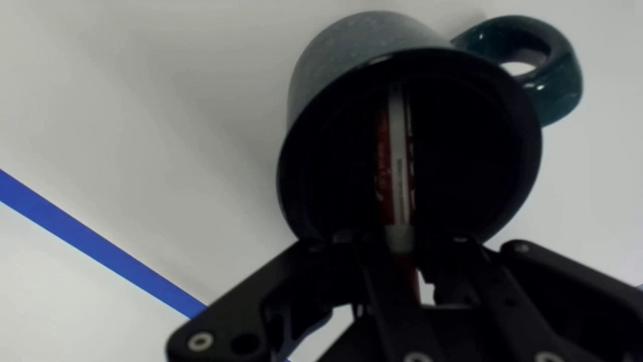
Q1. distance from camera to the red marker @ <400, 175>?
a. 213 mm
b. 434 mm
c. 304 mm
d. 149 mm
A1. d.

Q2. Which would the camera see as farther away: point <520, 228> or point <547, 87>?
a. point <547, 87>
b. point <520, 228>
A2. b.

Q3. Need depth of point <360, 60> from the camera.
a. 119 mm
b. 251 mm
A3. a.

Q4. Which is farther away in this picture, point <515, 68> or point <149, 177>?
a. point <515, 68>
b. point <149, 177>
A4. b.

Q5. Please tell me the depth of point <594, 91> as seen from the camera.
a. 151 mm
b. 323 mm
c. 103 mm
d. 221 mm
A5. d.

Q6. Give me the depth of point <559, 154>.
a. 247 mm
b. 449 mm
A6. a.

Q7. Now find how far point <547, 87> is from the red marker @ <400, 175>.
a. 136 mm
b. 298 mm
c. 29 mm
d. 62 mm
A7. d.

